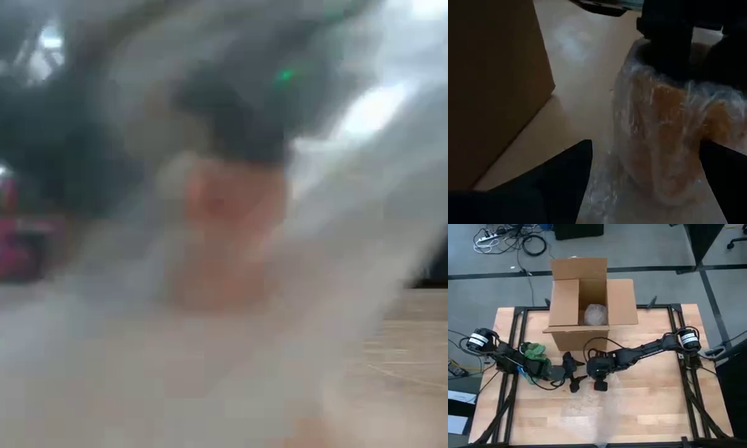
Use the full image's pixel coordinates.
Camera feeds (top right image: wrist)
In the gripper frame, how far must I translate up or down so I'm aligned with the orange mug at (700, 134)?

Up by 4 mm.

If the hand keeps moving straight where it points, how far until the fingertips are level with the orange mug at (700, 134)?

8 mm.

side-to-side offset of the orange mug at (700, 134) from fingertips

Right by 32 mm.

